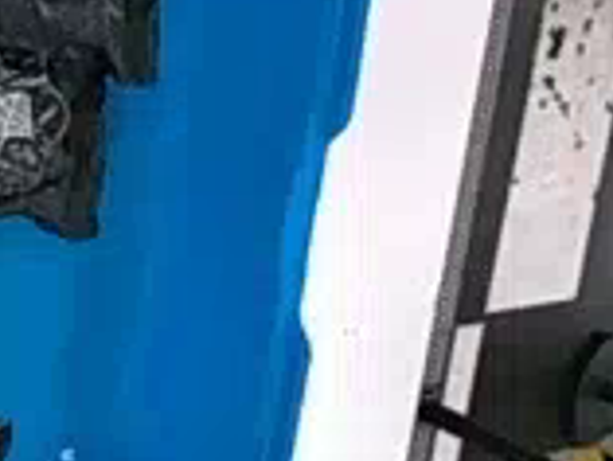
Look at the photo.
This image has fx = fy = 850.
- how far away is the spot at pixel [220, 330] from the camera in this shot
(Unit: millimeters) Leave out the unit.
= 343
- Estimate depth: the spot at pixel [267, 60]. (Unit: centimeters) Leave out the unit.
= 31.7
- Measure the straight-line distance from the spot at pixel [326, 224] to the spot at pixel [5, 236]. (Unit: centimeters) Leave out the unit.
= 16.6
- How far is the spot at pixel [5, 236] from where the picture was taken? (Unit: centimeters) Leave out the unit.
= 31.7
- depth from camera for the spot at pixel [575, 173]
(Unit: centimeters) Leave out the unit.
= 207.3
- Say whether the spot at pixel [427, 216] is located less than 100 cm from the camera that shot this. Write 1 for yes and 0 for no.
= 1
